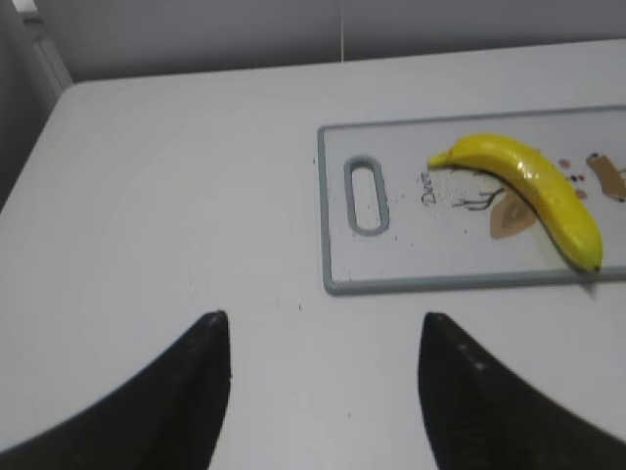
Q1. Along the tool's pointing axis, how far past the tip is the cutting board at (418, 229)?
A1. 33.0 cm forward.

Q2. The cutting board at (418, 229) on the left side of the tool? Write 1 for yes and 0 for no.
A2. 0

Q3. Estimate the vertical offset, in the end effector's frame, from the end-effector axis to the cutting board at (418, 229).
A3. 9.7 cm down.

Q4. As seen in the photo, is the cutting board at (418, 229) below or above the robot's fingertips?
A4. Above.

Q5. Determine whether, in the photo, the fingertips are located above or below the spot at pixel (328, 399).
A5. Above.

